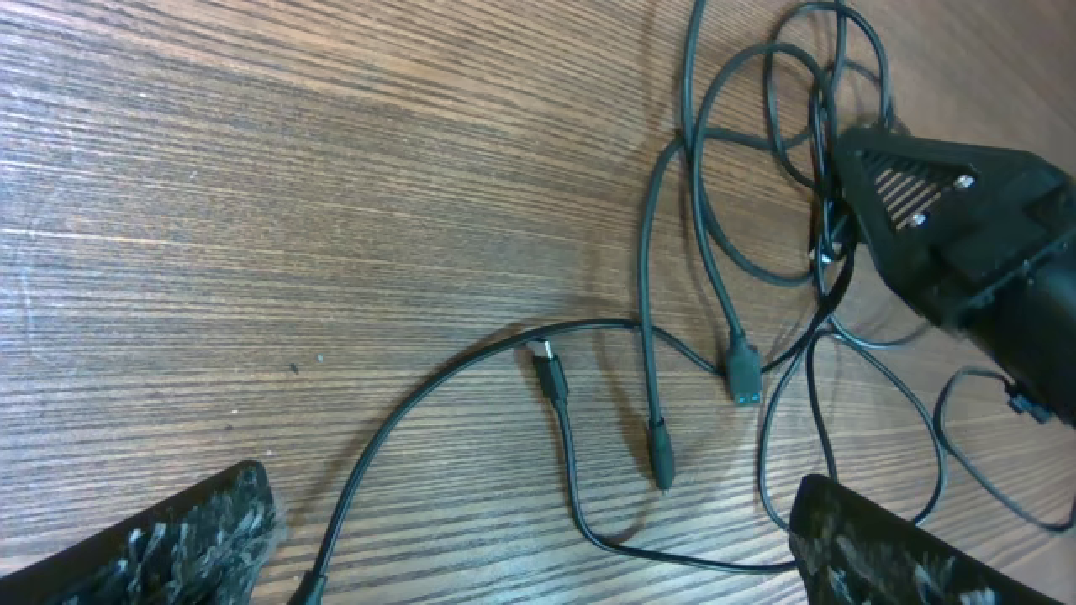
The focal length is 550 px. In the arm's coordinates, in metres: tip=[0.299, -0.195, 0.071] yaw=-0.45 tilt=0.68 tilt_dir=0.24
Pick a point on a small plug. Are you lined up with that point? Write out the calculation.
Small plug: pixel (745, 363)
Spot straight below the gripper: (388, 400)
Error right in the picture ≈ 0.161 m
Error up in the picture ≈ -0.001 m
Picture right, in the arm's axes = (cos(yaw), sin(yaw)) = (cos(-0.45), sin(-0.45)) = (0.900, -0.435)
Picture up, in the arm's axes = (-sin(yaw), cos(yaw)) = (0.435, 0.900)
Move = error right × picture right + error up × picture up = 0.161 × (0.900, -0.435) + (-0.001) × (0.435, 0.900) = (0.144, -0.071) m
Goal = tip + move = (0.299, -0.195) + (0.144, -0.071) = (0.443, -0.266) m
Length of the move = √(0.144² + (-0.071)²) = 0.161 m
Lined up (within 0.02 m)? 0.161 ≥ 0.02, so no
